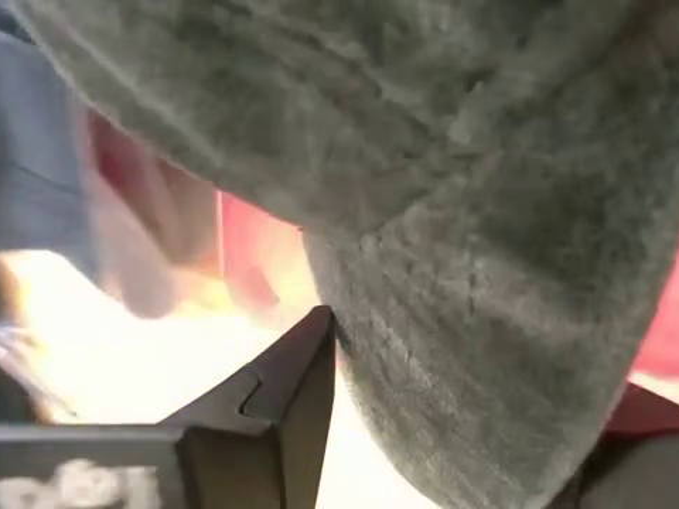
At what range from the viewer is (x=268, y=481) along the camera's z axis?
0.057 m

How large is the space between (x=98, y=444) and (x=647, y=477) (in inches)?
2.13

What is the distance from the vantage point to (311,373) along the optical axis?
77 millimetres

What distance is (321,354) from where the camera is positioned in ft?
0.278

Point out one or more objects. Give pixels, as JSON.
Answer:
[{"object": "grey cloth", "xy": [485, 352]}]

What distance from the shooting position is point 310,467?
8.0 cm

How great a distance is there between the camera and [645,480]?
1.89 inches

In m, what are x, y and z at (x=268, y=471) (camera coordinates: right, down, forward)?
(-0.009, 0.027, 0.057)

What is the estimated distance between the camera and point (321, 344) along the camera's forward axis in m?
0.086

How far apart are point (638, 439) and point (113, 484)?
0.172 ft

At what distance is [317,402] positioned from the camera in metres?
0.082

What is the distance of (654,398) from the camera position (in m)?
0.061

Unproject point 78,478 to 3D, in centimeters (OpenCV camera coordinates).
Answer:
(-2.1, 1.8, 3.8)
